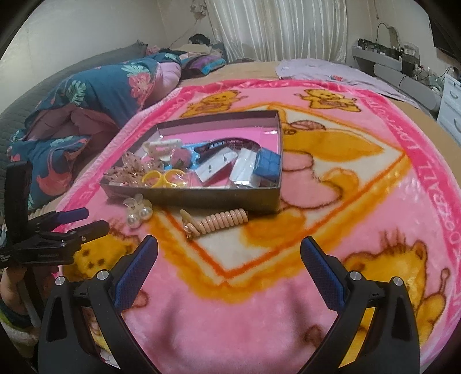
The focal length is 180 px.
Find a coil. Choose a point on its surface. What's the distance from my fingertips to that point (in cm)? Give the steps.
Where the fingertips would meet: pixel (230, 237), depth ≈ 12.9 cm
Coil: pixel (222, 223), depth ≈ 19.2 cm
Forward = object depth - fingertip depth = 19.2 - 12.9 = 6.3 cm
Right of the fingertips ≈ -0.9 cm
Down from the fingertips ≈ 0.1 cm
Total distance = √(forward² + right² + down²) = √(6.3² + (-0.9)² + 0.1²) = 6.4 cm
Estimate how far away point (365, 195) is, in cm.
18.5
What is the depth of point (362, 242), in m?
0.145
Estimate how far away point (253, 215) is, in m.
0.205
